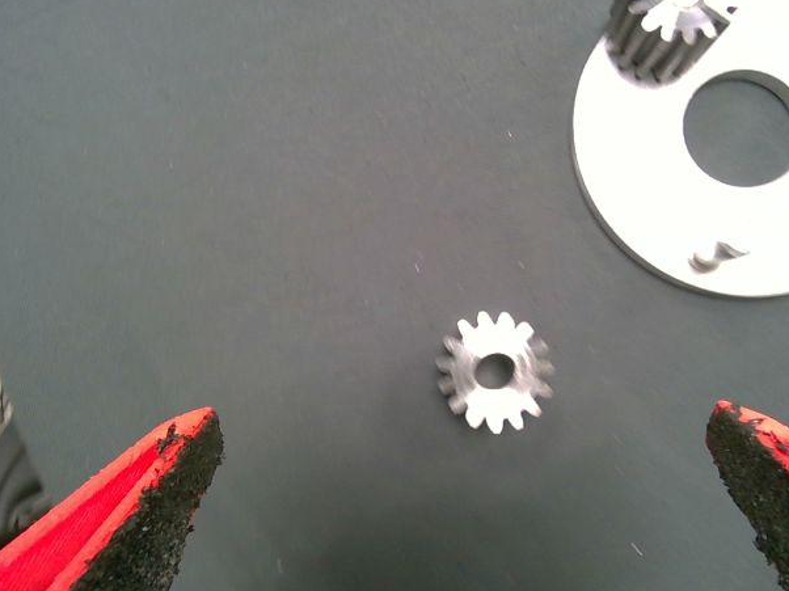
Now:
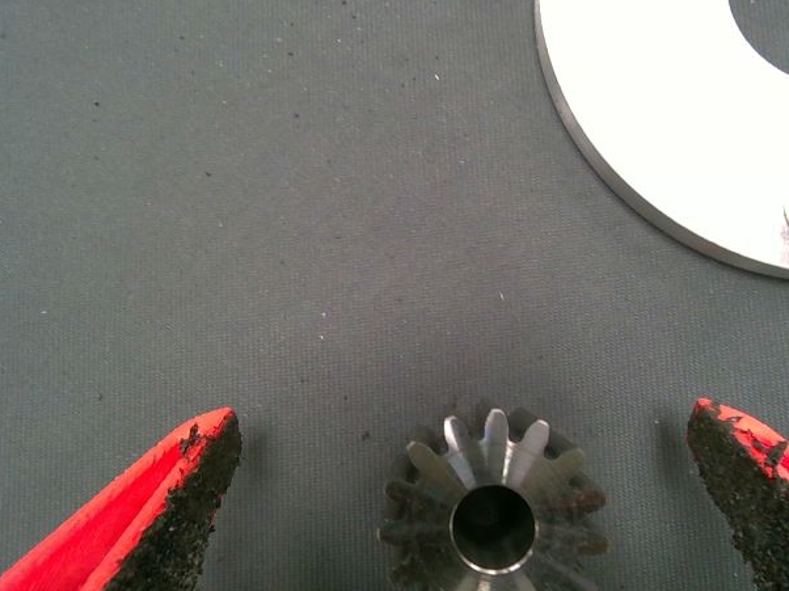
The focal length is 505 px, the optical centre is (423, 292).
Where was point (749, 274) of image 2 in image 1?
[662, 280]
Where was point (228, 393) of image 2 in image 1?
[362, 287]
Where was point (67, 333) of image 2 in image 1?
[279, 237]
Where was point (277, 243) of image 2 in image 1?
[402, 211]
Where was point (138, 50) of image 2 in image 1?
[342, 85]
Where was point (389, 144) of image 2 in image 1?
[475, 168]
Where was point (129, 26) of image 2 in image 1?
[339, 70]
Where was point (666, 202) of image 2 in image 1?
[621, 231]
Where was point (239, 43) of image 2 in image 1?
[400, 92]
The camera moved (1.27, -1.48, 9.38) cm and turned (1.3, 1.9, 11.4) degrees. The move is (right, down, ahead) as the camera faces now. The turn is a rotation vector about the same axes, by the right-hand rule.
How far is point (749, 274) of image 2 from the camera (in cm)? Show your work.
In image 1: (662, 280)
Lens distortion: small
Without the rotation = (662, 280) rotated by (-1.3, -1.9, -11.4) degrees = (636, 247)
Parallax in x = 636 - 749 = -113 px
Pixels from centre = 636 - 423 = 213 px
Depth = (focal length × move right - pixels from centre × move ahead) / parallax = (505 × 1.27 - 213 × 9.38) / (-113) = (641.35 - 1997.94) / (-113) = -1356.59 / (-113) = 12.0 cm
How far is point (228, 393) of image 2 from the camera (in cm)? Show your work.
In image 1: (362, 287)
Lens distortion: small
Without the rotation = (362, 287) rotated by (-1.3, -1.9, -11.4) degrees = (346, 312)
Parallax in x = 346 - 228 = 118 px
Pixels from centre = 346 - 423 = -77 px
Depth = (focal length × move right - pixels from centre × move ahead) / parallax = (505 × 1.27 - (-77) × 9.38) / 118 = (641.35 - (-722.26)) / 118 = 1363.61 / 118 = 11.6 cm
